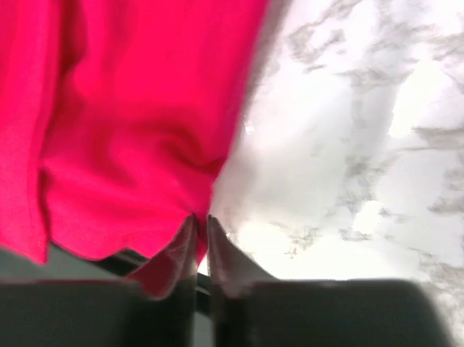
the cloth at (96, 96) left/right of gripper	left
